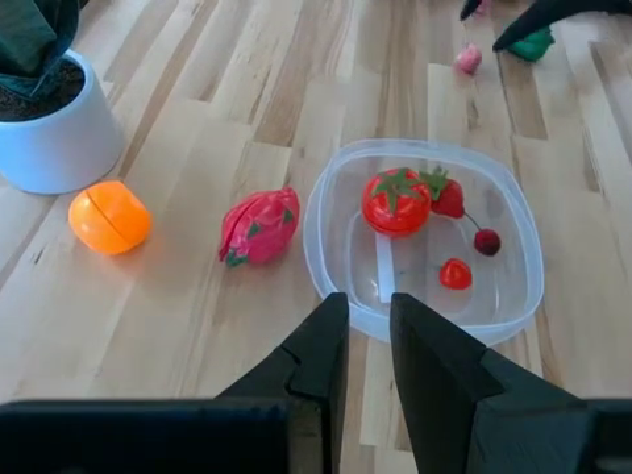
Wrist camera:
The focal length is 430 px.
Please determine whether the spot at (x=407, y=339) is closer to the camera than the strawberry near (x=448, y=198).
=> Yes
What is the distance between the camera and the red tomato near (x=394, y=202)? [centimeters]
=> About 33.1 centimeters
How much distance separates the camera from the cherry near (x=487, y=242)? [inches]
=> About 13.7 inches
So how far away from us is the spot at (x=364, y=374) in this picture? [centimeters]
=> About 29.4 centimeters
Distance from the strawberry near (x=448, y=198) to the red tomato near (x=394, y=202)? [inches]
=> About 2.0 inches
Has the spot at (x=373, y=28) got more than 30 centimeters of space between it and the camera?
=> Yes
